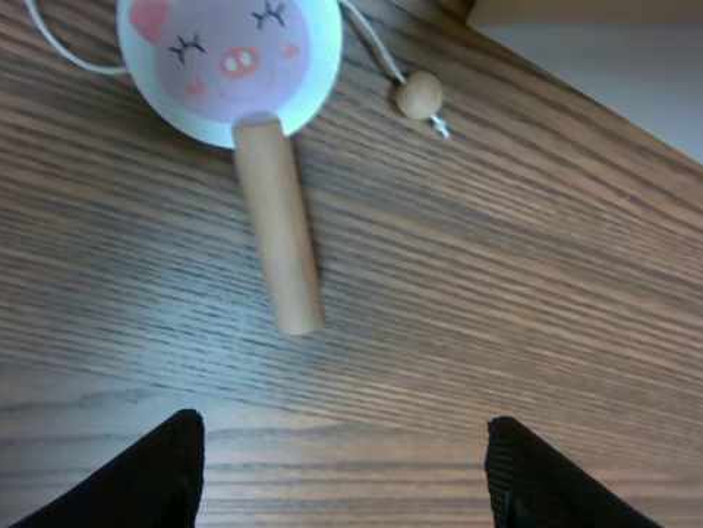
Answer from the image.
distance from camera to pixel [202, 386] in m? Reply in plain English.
I'd say 0.16 meters.
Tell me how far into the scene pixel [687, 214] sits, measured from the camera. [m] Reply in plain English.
Close to 0.16 meters.
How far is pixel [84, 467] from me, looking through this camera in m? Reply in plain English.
Roughly 0.17 meters.
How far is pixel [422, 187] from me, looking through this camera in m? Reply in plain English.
Around 0.14 meters.
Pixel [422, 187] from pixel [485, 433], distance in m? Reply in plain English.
Looks like 0.11 meters.
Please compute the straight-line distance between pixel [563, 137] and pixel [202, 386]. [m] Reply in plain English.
approx 0.14 meters
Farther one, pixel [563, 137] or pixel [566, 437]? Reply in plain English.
I think pixel [566, 437].
